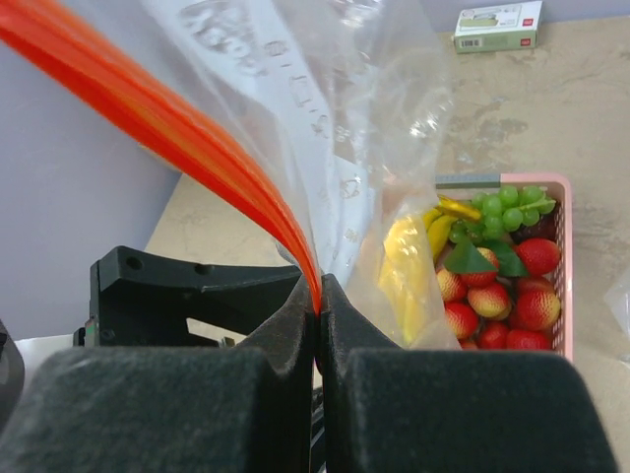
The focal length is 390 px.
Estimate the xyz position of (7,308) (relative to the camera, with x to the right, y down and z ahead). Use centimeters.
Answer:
(-48.8, 10.4, 59.2)

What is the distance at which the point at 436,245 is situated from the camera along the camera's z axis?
0.462 metres

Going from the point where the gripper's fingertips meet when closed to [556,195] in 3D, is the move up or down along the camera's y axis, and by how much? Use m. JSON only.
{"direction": "up", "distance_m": 0.063}

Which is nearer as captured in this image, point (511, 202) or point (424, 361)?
point (424, 361)

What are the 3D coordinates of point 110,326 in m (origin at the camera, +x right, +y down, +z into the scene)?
(-0.088, 0.035, 0.159)

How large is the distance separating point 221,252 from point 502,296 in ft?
1.443

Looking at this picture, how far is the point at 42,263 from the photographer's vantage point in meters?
0.625

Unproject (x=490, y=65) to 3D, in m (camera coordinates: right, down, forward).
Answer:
(0.252, -0.263, 0.571)

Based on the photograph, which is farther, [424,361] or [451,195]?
[451,195]

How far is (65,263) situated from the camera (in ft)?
2.146

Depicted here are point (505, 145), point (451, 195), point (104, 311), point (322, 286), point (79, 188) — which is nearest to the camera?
point (322, 286)

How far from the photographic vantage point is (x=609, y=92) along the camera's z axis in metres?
0.482

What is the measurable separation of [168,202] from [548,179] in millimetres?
648

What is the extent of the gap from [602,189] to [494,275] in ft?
0.642

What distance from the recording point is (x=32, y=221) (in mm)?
604

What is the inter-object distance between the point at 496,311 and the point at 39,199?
67.5cm

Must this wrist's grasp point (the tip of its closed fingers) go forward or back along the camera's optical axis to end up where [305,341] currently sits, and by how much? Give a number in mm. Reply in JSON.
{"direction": "back", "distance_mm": 62}

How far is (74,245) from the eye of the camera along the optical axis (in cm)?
66.1

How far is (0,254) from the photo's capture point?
0.575 meters

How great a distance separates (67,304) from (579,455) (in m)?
0.792

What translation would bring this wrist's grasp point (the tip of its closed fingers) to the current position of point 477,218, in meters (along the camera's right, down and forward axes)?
(0.159, -0.040, 0.240)

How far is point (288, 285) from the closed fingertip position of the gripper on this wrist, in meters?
0.059

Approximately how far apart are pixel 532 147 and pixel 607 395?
0.982 feet

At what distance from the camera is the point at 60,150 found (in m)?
0.622

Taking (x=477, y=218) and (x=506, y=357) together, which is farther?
(x=477, y=218)

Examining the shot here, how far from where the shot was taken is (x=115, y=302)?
169 mm

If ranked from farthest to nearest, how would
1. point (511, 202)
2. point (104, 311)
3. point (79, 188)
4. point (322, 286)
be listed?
point (79, 188)
point (511, 202)
point (104, 311)
point (322, 286)
